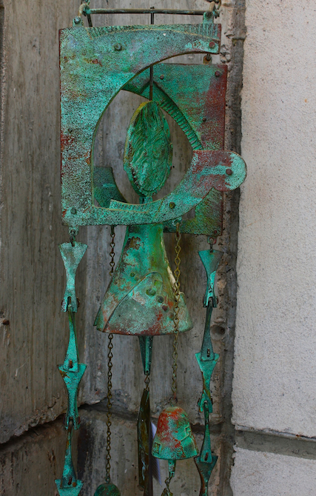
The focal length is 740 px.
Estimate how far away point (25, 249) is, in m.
1.144
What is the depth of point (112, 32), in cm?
100.2
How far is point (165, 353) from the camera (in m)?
1.243
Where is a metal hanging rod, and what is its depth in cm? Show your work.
Pixel: (143, 12)
Edge pixels: (83, 10), (206, 10)
Size in pixels = 206 - 83 = 123 px
True size ≈ 17.3 cm
Distance from the camera = focal length * true size / size in pixels = 740 * 17.3 / 123 = 104.1 cm
